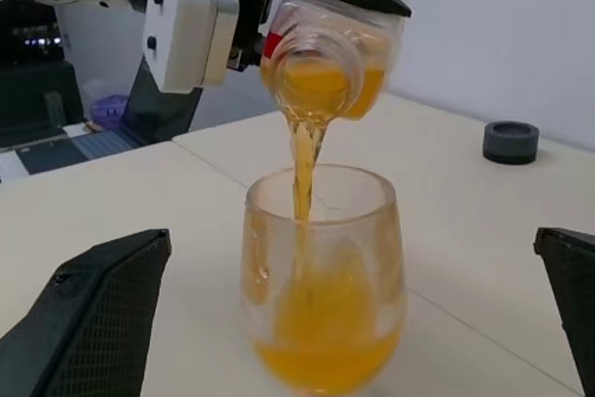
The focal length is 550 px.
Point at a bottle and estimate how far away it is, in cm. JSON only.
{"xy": [330, 49], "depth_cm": 22.5}
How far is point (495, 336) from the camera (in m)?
0.33
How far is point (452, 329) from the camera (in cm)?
34.1
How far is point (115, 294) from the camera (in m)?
0.07
